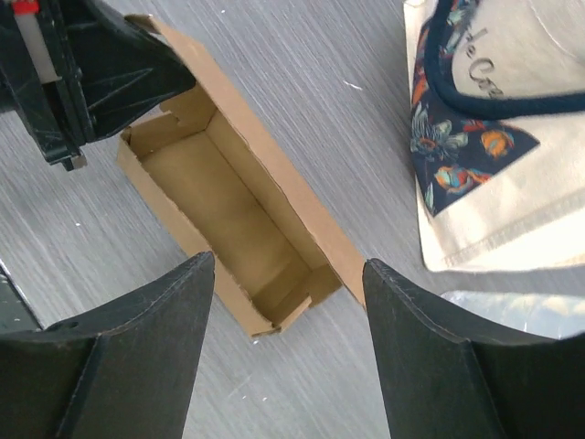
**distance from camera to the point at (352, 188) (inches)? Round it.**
Approximately 15 in.

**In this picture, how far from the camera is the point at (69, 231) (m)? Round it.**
I'd say 0.29 m.

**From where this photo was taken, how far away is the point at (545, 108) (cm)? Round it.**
Close to 20 cm.

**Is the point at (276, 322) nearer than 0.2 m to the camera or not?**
no

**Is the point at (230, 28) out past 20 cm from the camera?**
yes

